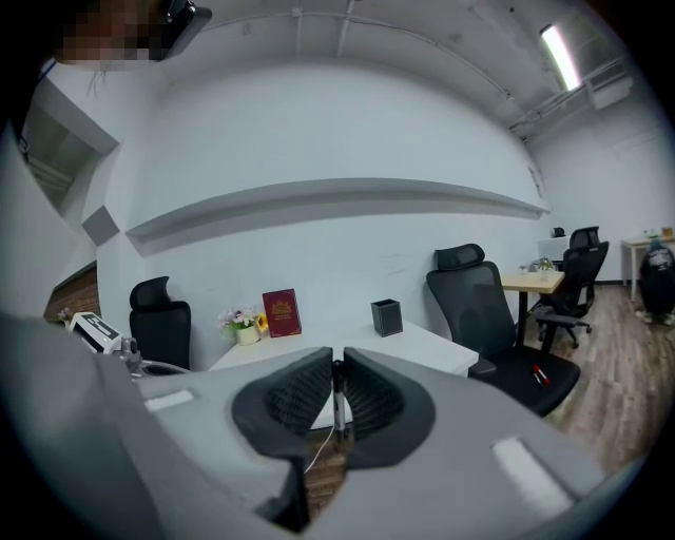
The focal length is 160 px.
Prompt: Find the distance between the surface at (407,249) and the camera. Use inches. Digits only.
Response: 37.6

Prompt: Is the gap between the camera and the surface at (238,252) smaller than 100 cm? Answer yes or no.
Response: Yes

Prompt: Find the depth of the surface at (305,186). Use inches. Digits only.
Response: 29.0

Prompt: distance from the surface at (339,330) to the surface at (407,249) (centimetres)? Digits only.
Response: 64.4

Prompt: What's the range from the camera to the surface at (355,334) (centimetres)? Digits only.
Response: 61.9

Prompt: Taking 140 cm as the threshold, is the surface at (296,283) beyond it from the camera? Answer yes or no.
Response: No

